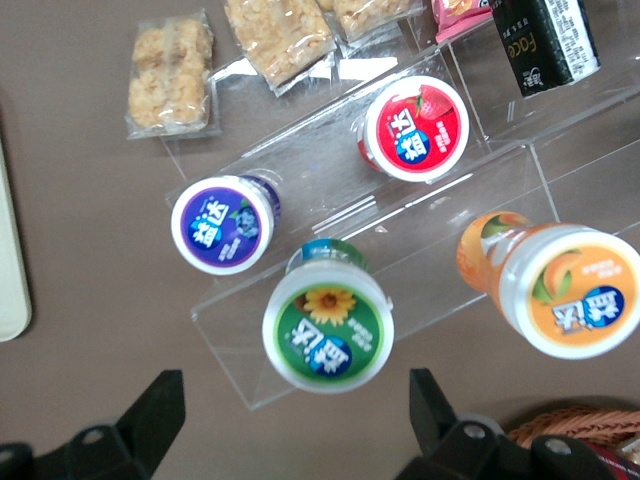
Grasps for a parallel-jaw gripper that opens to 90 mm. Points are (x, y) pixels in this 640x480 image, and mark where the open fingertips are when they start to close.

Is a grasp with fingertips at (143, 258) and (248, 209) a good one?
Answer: No

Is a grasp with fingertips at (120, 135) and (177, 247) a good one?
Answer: No

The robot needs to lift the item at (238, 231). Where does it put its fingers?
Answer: [[199, 154], [230, 289]]

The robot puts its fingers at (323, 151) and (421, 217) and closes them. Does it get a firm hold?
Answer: No

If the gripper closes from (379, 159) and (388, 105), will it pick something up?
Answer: No

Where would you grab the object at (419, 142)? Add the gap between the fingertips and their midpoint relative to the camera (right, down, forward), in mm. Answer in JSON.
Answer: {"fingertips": [[383, 72], [428, 192]], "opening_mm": 77, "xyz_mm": [50, -64, 233]}

